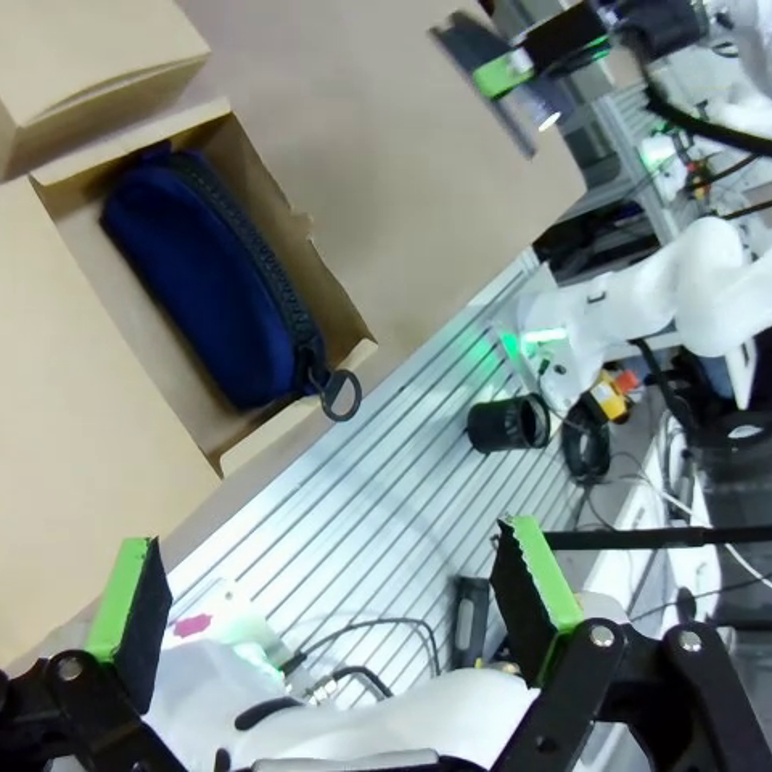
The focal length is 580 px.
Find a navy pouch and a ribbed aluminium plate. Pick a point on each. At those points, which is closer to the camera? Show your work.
Navy pouch: at (174, 221), depth: about 42.0 cm
Ribbed aluminium plate: at (362, 531), depth: about 72.8 cm
Compare the depths: 42.0 < 72.8
Closer to the camera: navy pouch
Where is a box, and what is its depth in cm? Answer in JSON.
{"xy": [13, 414], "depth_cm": 31.6}
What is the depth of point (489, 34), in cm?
35.8
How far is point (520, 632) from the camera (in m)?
0.116
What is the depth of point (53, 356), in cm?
33.4
